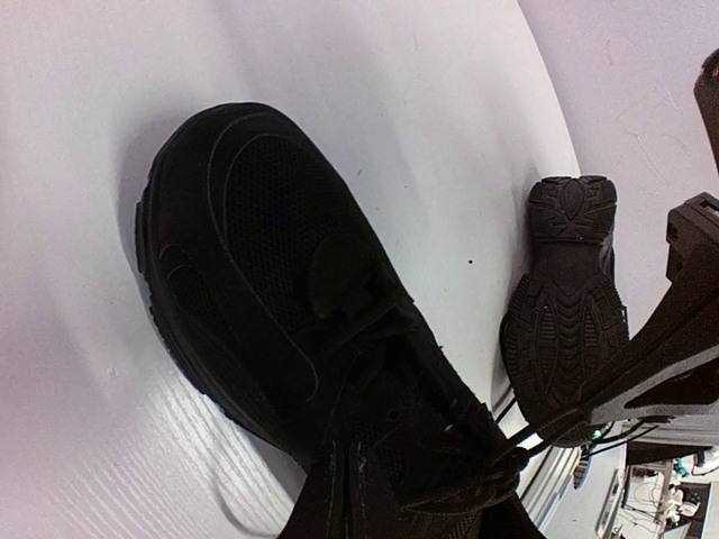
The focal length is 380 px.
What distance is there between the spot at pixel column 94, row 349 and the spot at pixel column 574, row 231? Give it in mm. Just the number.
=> 375
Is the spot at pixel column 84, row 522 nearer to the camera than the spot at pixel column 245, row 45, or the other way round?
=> spot at pixel column 84, row 522
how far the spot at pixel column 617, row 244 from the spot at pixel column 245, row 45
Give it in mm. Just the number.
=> 664
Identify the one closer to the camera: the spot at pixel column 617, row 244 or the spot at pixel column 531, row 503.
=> spot at pixel column 531, row 503
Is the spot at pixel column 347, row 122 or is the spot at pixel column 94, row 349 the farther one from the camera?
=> spot at pixel column 347, row 122
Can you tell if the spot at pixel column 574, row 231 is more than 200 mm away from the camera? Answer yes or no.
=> yes
